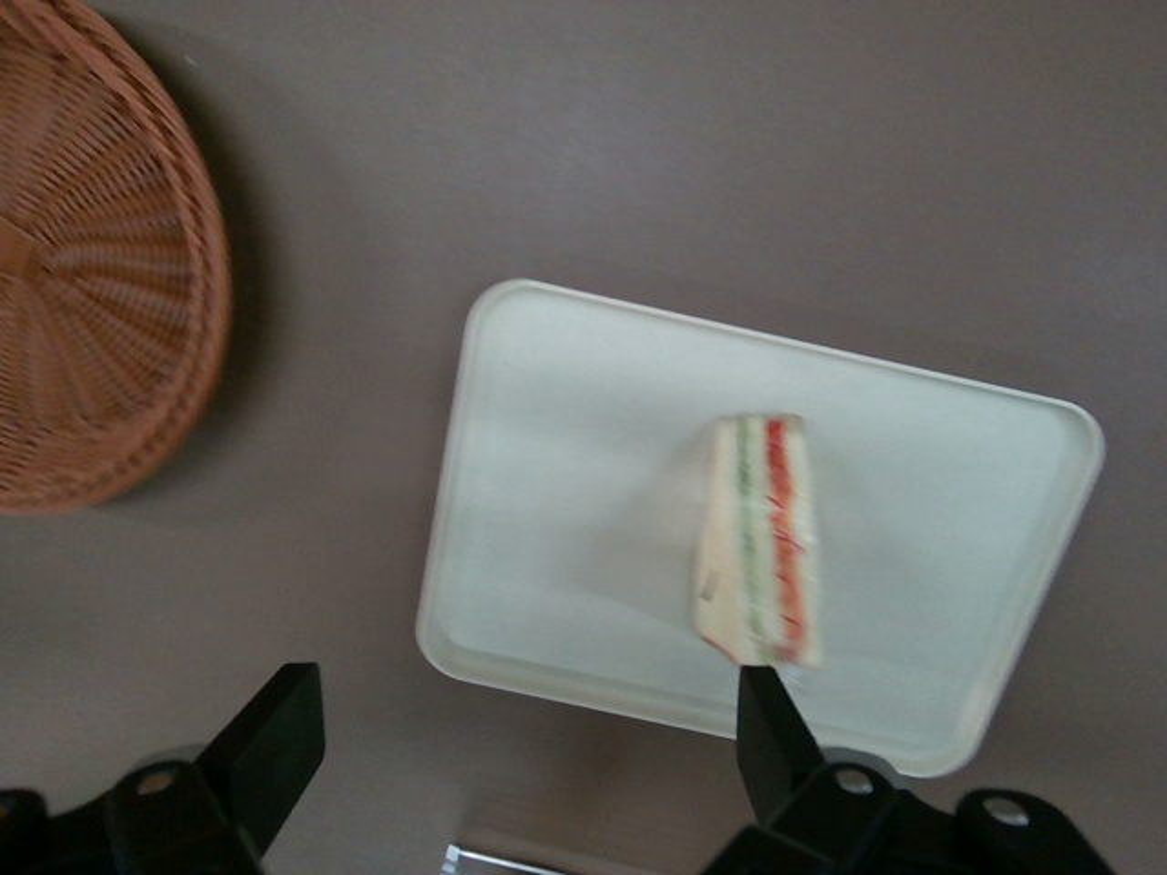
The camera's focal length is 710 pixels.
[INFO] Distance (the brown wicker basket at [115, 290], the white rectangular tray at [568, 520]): 301mm
